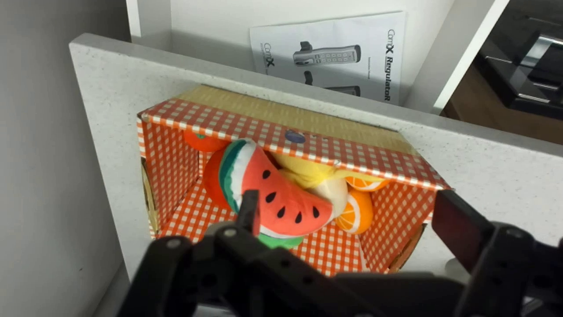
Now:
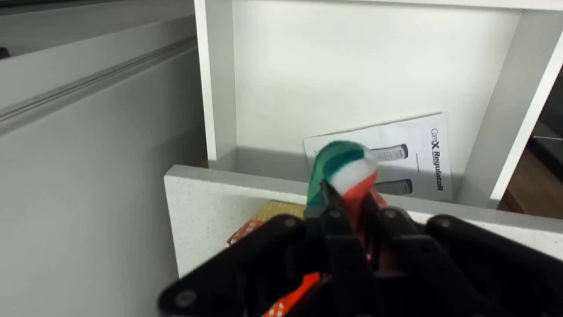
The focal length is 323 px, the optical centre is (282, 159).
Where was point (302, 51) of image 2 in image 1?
out of view
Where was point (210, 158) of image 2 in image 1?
[133, 34]
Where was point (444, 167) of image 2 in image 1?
[394, 75]
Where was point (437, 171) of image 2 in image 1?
[387, 80]
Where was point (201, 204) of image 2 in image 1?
[119, 83]
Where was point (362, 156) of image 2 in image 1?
moved
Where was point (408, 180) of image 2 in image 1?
[357, 87]
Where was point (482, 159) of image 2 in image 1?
[433, 67]
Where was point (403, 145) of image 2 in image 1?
[357, 46]
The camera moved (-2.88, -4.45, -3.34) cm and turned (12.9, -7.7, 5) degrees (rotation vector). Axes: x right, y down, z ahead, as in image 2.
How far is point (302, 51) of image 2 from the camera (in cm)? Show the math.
In image 1: out of view, so can't triangulate
Estimated depth ≈ 46.0 cm
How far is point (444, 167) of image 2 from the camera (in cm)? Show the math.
In image 1: (394, 75)
Lens distortion: small
Corrected for the turn = (394, 75) rotated by (-12.9, 7.7, -5) degrees = (435, 136)
Shift in y = 136 − 167 = -31 px
Pixels from centre = 136 − 159 = -23 px
Depth = (focal length × move down − pixels from centre × move ahead) / shift = (323 × (-4.45) − (-23) × (-3.34)) / (-31) = (-1437.35 − 76.82) / (-31) = -1514.17 / (-31) = 48.8 cm
